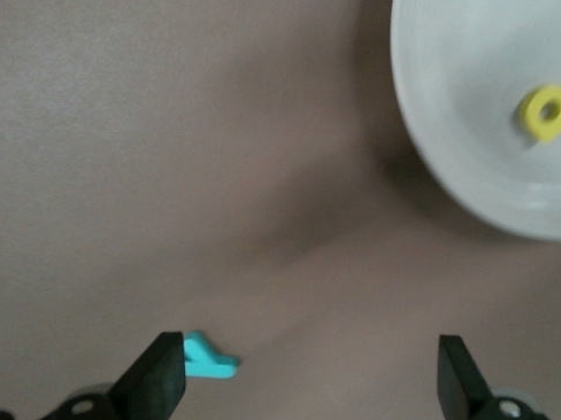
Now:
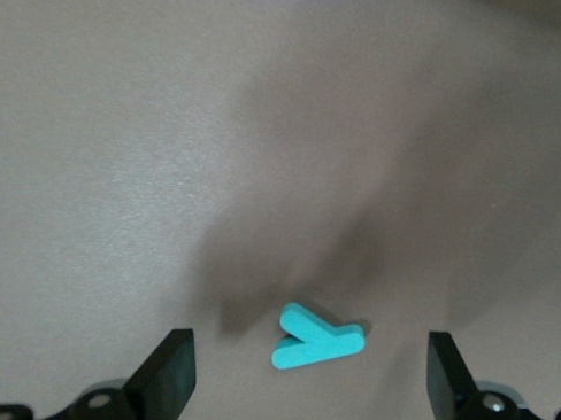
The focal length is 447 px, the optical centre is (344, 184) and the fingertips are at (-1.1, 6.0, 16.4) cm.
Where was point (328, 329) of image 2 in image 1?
[212, 357]
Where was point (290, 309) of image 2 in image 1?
[192, 337]
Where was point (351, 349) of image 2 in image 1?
[223, 374]
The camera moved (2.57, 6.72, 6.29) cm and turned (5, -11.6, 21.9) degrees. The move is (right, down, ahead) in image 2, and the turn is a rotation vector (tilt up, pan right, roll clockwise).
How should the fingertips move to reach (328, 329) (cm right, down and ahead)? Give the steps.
Same point in image 1: (212, 357)
Lens distortion: small
Corrected for the turn = (212, 357) rotated by (-5, 11.6, -21.9) degrees = (382, 419)
Disparity in y = 419 - 329 = 90 px
Pixels from centre = 419 - 184 = 235 px
Depth = (focal length * move down - pixels from centre * move ahead) / disparity = (447 * 6.72 - 235 * 6.29) / 90 = (3003.84 - 1478.15) / 90 = 1525.69 / 90 = 17.0 cm
Right of the camera = (x - centre x) * depth / focal length = (328 - 344) * 17.0 / 447 = -0.6 cm
Down from the camera = (y - centre y) * depth / focal length = (329 - 184) * 17.0 / 447 = 5.5 cm
From the fingertips = (right, down, depth) - fingertips = (-0.6, 5.5, 17.0) - (-1.1, 6.0, 16.4) = (0.5, -0.5, 0.6) cm
Is that point where the fingertips would close? maybe
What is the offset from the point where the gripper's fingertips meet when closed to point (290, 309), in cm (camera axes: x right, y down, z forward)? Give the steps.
Same point in image 1: (192, 337)
Lens distortion: small
Corrected for the turn = (192, 337) rotated by (-5, 11.6, -21.9) degrees = (356, 405)
Disparity in y = 405 - 309 = 96 px
Pixels from centre = 405 - 184 = 221 px
Depth = (focal length * move down - pixels from centre * move ahead) / disparity = (447 * 6.72 - 221 * 6.29) / 96 = (3003.84 - 1390.09) / 96 = 1613.75 / 96 = 16.8 cm
Right of the camera = (x - centre x) * depth / focal length = (290 - 344) * 16.8 / 447 = -2.0 cm
Down from the camera = (y - centre y) * depth / focal length = (309 - 184) * 16.8 / 447 = 4.7 cm
From the fingertips = (right, down, depth) - fingertips = (-2.0, 4.7, 16.8) - (-1.1, 6.0, 16.4) = (-0.9, -1.3, 0.4) cm
Is that point where the fingertips would close? maybe
